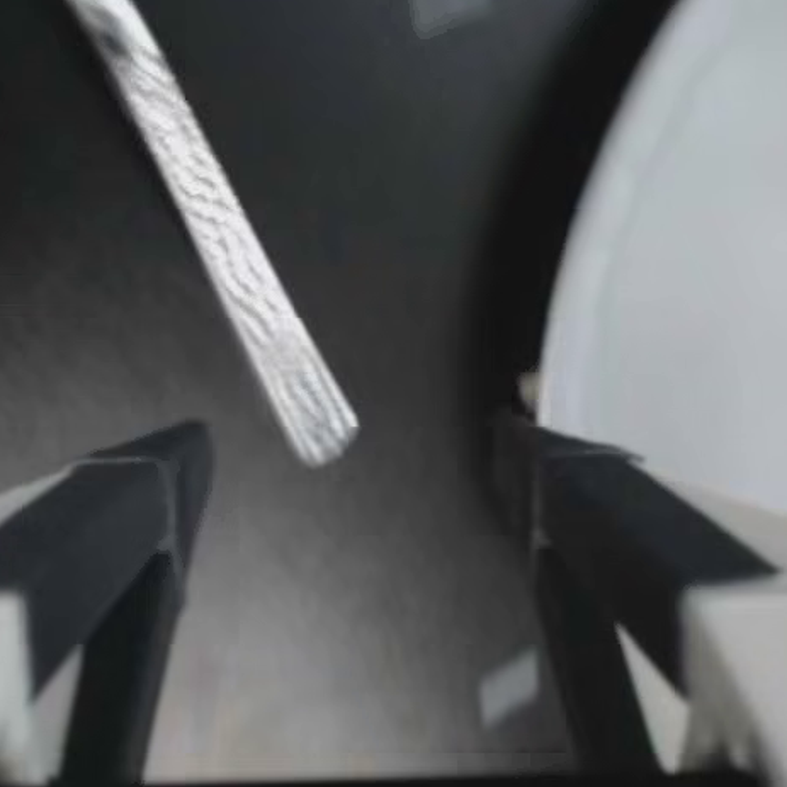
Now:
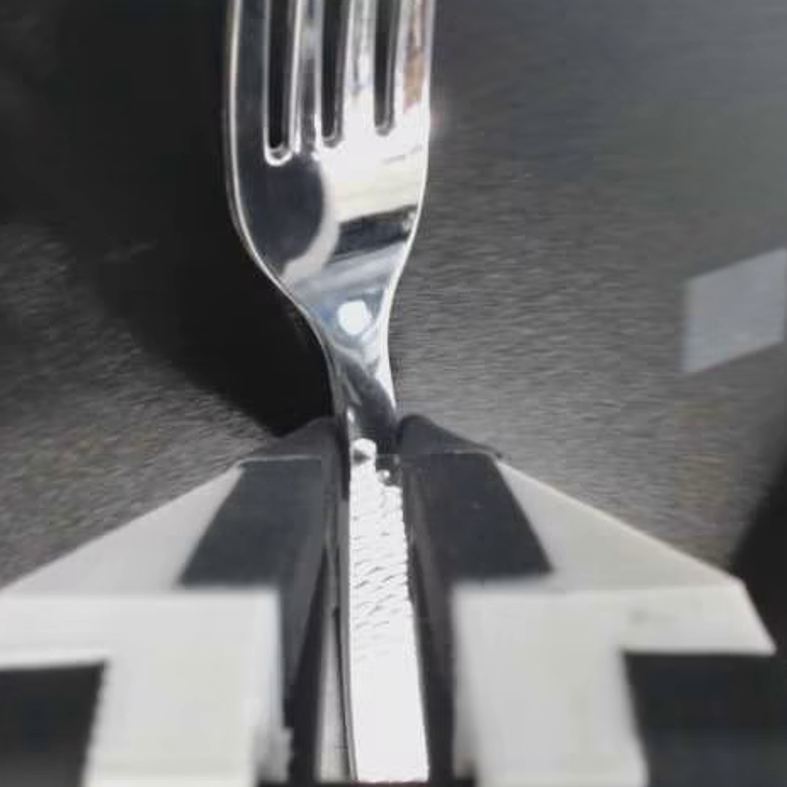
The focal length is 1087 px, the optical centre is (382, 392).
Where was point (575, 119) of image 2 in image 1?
out of view
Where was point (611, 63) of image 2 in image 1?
out of view
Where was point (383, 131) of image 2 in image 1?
out of view
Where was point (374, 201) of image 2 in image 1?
out of view
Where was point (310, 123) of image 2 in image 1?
out of view
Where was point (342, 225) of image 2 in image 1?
out of view
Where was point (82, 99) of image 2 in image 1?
out of view
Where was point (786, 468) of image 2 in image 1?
[510, 132]
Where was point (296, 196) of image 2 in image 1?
out of view
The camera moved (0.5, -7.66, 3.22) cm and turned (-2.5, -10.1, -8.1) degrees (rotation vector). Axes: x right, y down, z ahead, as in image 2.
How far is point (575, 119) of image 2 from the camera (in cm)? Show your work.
Same point in image 1: out of view, so can't triangulate
Depth by eye: about 15.0 cm
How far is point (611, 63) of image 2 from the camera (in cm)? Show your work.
Same point in image 1: out of view, so can't triangulate
Depth by eye: about 14.7 cm
